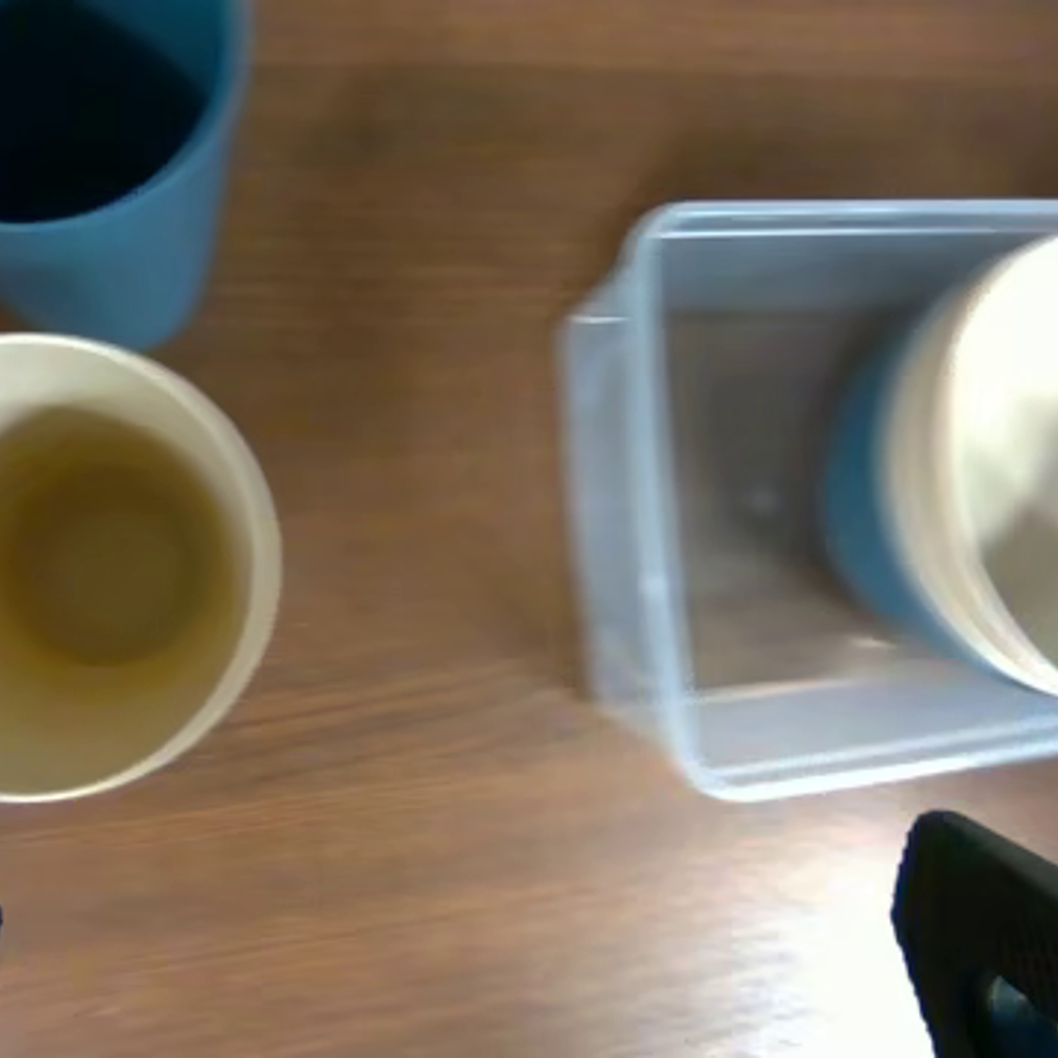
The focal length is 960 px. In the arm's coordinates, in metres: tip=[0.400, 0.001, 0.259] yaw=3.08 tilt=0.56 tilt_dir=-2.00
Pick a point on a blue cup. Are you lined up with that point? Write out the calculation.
Blue cup: at (22, 119)
Spot straight below the gripper: (290, 665)
Error right in the picture ≈ -0.089 m
Error up in the picture ≈ 0.171 m
Picture right, in the arm's axes = (cos(yaw), sin(yaw)) = (cos(3.08), sin(3.08)) = (-0.998, 0.062)
Picture up, in the arm's axes = (-sin(yaw), cos(yaw)) = (-0.062, -0.998)
Move = error right * picture right + error up * picture up = -0.089 * (-0.998, 0.062) + 0.171 * (-0.062, -0.998) = (0.078, -0.176) m
Goal = tip + move = (0.400, 0.001) + (0.078, -0.176) = (0.478, -0.175) m
Length of the move = sqrt(0.078^2 + (-0.176)^2) = 0.193 m
Lined up (within 0.02 m)? 0.193 >= 0.02, so no
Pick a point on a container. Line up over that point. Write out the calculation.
Container: at (792, 703)
Spot straight below the gripper: (290, 665)
Error right in the picture ≈ 0.207 m
Error up in the picture ≈ -0.017 m
Picture right, in the arm's axes = (cos(yaw), sin(yaw)) = (cos(3.08), sin(3.08)) = (-0.998, 0.062)
Picture up, in the arm's axes = (-sin(yaw), cos(yaw)) = (-0.062, -0.998)
Move = error right * picture right + error up * picture up = 0.207 * (-0.998, 0.062) + (-0.017) * (-0.062, -0.998) = (-0.206, 0.030) m
Goal = tip + move = (0.400, 0.001) + (-0.206, 0.030) = (0.194, 0.031) m
Length of the move = sqrt((-0.206)^2 + 0.030^2) = 0.208 m
Lined up to begin with (within 0.02 m)? 0.208 >= 0.02, so no
